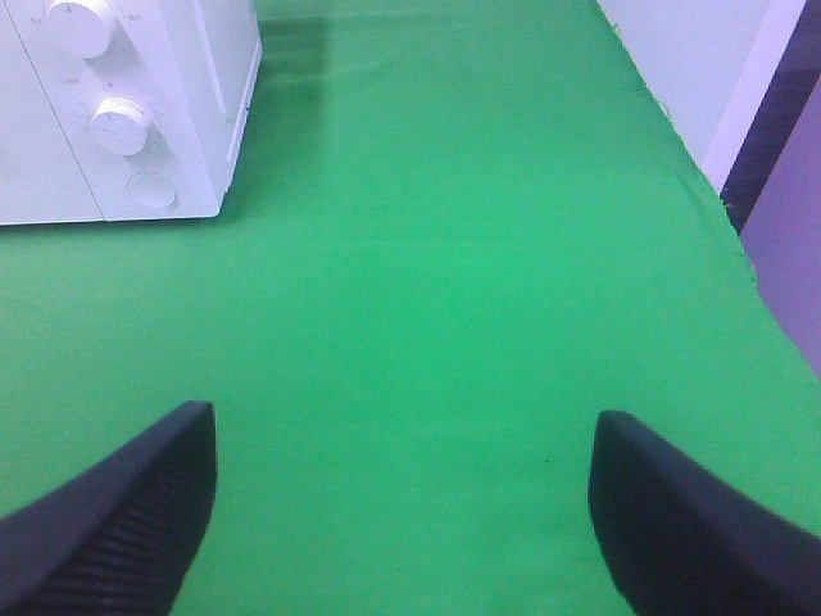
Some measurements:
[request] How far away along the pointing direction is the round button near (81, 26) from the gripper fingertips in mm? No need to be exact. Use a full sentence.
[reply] The fingertips would draw level with the round button near (81, 26) after a forward move of 325 millimeters.
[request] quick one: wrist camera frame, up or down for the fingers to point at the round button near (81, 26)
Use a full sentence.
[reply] Aiming the end effector at the round button near (81, 26) requires, in the camera image, a move up.
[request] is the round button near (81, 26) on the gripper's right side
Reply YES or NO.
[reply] NO.
